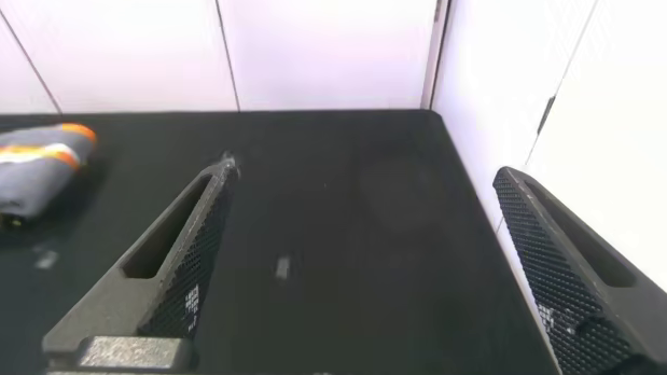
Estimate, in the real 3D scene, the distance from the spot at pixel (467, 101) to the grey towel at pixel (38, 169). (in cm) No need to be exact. 67
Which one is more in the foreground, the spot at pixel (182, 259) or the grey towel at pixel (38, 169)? spot at pixel (182, 259)
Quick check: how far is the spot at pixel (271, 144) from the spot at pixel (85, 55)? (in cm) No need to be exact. 42
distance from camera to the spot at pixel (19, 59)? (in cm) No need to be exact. 70
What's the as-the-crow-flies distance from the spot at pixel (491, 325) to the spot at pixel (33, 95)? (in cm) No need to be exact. 96
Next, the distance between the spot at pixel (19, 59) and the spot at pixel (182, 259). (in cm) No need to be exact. 90
